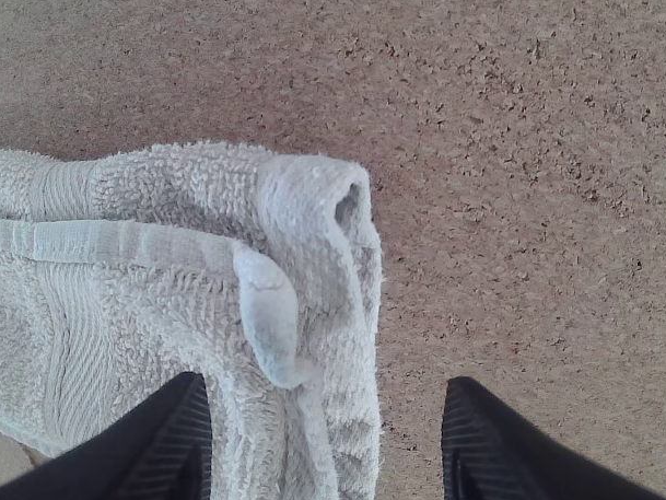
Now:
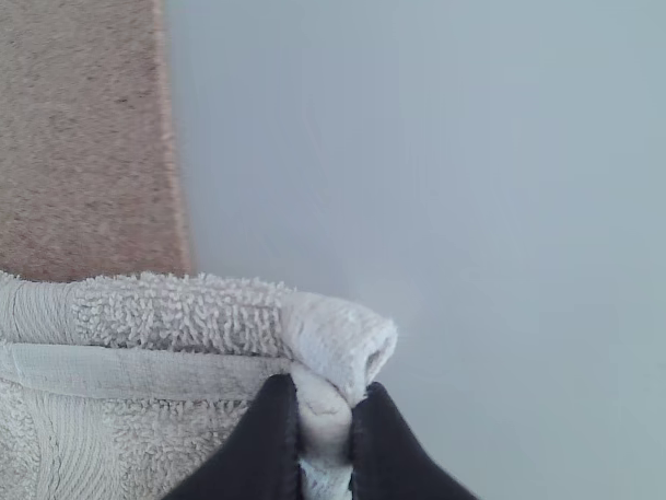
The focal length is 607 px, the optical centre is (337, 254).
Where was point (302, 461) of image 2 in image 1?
moved
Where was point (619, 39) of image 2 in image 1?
out of view
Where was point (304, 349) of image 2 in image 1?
moved
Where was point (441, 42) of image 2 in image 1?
out of view
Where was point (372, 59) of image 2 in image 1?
out of view
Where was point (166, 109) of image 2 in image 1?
out of view
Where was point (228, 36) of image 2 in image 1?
out of view
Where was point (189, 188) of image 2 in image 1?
out of view
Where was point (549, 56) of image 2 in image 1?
out of view
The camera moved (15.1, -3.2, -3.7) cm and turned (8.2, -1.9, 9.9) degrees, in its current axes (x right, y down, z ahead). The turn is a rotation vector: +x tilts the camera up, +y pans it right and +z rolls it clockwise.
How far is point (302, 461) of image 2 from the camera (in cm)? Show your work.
In image 1: it moved, so can't triangulate
Depth ~ 9.3 cm
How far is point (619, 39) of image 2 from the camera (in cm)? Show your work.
In image 1: out of view, so can't triangulate
Depth ~ 9.2 cm
